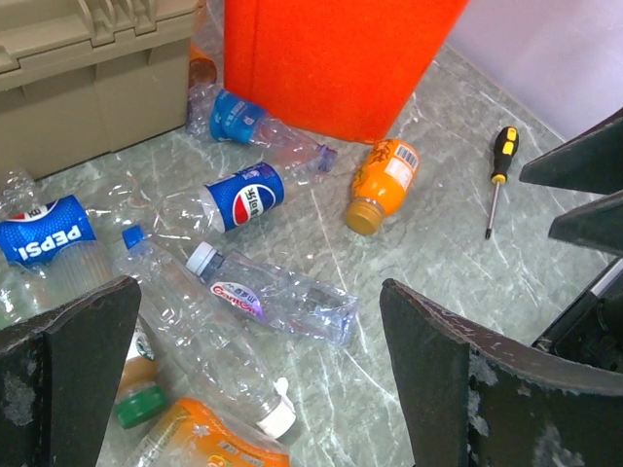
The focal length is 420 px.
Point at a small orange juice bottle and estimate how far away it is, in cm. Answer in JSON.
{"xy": [384, 178], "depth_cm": 48.1}
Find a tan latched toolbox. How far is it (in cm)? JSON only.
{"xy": [10, 78], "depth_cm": 32.9}
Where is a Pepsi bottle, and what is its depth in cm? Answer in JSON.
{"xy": [245, 196], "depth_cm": 44.0}
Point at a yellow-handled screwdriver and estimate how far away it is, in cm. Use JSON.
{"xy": [498, 175], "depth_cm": 57.3}
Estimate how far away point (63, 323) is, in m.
0.098
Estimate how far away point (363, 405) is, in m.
0.406
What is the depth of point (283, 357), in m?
0.418
